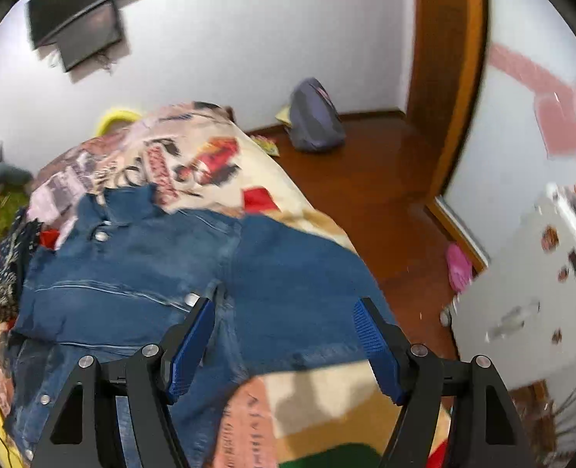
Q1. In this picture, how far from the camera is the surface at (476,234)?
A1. roughly 0.76 m

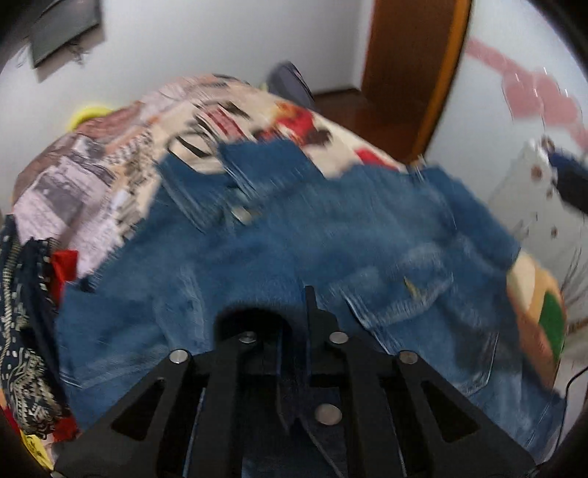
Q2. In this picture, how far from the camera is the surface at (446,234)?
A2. roughly 0.24 m

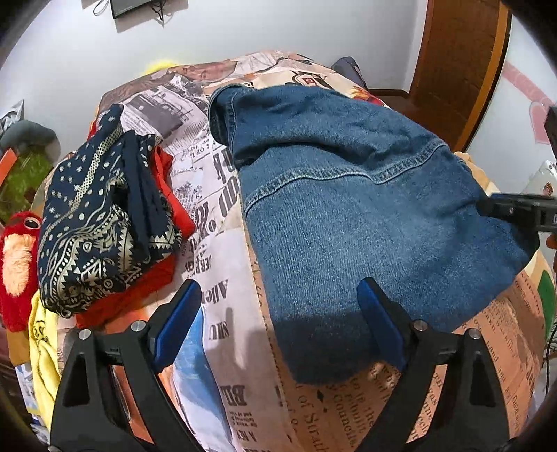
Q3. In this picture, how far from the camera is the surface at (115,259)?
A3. roughly 0.14 m

